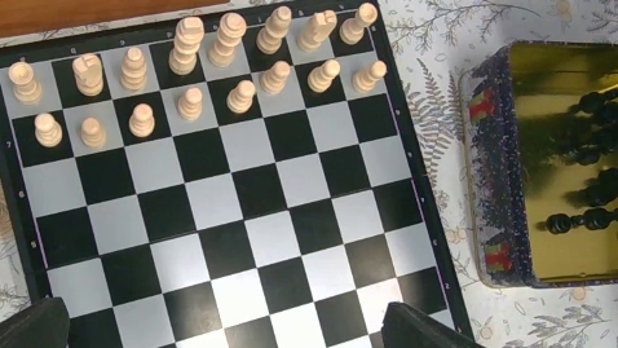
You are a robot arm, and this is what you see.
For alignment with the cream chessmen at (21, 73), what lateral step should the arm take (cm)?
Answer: Left 12.0 cm
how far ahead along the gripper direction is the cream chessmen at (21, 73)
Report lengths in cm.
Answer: 19.4 cm
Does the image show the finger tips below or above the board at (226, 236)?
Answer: Below
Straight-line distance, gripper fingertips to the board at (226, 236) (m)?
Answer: 0.213 m
